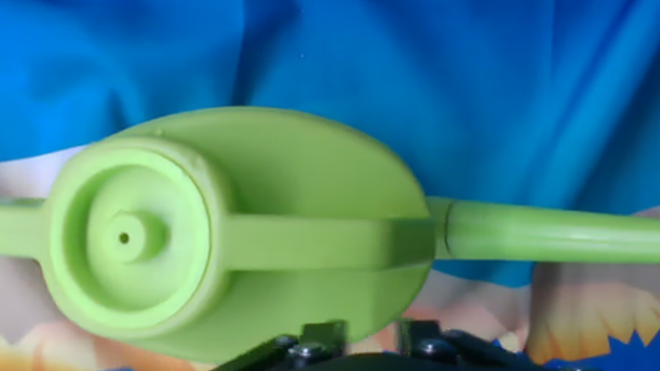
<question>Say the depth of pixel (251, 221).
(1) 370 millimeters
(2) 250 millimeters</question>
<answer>2</answer>
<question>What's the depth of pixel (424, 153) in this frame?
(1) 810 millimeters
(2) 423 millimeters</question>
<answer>2</answer>
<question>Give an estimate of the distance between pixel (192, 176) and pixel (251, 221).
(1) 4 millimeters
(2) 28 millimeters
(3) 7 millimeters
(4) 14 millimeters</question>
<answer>2</answer>
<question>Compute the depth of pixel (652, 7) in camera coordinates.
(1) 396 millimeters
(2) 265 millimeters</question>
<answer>1</answer>
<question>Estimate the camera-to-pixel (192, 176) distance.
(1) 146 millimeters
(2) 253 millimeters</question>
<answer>2</answer>
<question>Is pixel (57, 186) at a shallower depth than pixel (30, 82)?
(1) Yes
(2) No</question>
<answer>1</answer>
